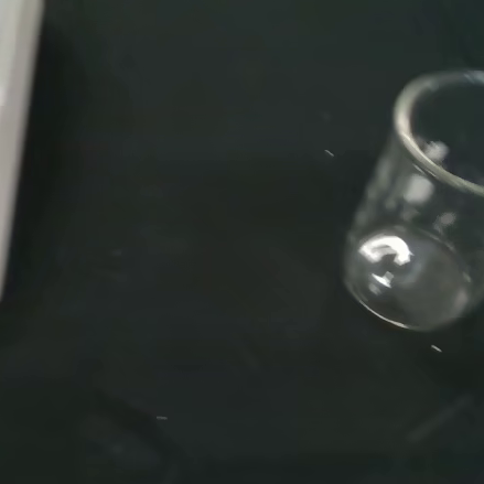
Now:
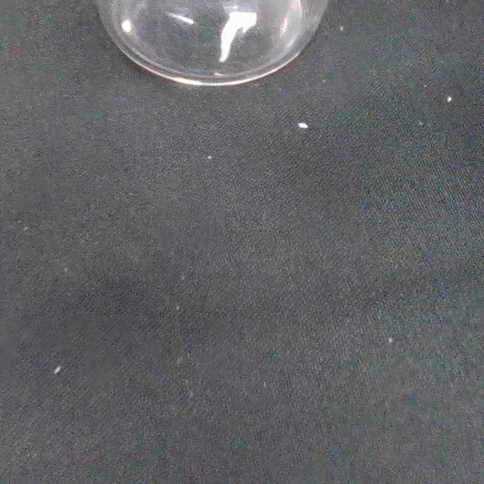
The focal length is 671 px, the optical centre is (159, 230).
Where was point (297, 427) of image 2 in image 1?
out of view
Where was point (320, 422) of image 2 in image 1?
out of view
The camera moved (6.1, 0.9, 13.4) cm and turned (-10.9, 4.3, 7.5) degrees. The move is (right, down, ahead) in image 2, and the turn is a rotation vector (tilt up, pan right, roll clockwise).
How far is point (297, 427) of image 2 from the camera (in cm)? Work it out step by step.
Same point in image 1: out of view, so can't triangulate
Depth ≈ 14.3 cm
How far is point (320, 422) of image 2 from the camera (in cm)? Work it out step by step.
Same point in image 1: out of view, so can't triangulate
Depth ≈ 14.3 cm
